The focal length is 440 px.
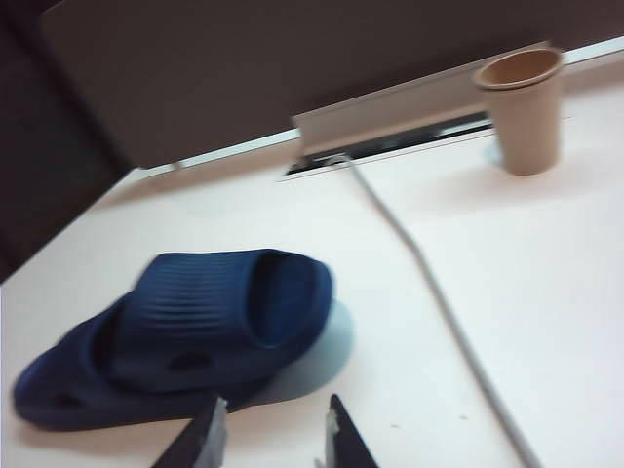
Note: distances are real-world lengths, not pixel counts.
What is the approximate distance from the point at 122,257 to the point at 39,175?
2.86 metres

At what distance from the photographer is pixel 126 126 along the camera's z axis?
0.87m

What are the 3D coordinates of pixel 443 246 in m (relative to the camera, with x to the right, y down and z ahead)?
(0.113, 0.012, 0.400)

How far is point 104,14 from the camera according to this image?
0.71m

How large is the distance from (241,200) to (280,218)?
12.1cm

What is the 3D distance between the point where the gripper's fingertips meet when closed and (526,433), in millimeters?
209

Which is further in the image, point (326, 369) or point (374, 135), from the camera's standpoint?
point (374, 135)

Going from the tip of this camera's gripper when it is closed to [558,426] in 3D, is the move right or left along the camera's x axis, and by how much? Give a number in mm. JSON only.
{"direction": "right", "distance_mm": 140}

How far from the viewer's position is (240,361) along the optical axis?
0.30m

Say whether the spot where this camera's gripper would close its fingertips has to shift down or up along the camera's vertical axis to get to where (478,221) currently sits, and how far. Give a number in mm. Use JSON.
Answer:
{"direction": "up", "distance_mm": 47}

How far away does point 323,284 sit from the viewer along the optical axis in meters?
0.31

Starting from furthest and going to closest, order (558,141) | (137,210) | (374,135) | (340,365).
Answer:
(137,210)
(374,135)
(558,141)
(340,365)

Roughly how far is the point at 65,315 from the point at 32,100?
10.045 ft

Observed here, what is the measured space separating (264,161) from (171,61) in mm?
223

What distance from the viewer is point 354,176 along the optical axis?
0.58m

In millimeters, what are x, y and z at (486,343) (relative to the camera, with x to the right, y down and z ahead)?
(115, 76, 303)

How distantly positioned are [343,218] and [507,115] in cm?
19.7

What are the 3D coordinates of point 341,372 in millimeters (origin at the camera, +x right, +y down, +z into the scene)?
(18, 104, 330)

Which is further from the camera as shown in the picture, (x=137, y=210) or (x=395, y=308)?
(x=137, y=210)

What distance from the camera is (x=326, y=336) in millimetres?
367

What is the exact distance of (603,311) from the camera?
0.29m

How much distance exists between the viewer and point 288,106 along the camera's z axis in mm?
739

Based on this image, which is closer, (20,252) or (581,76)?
(581,76)

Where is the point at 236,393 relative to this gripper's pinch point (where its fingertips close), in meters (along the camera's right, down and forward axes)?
(-0.053, 0.085, 0.243)

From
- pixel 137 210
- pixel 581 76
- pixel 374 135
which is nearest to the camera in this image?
pixel 581 76

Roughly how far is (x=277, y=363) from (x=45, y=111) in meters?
3.46

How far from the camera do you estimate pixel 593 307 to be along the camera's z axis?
0.961 ft
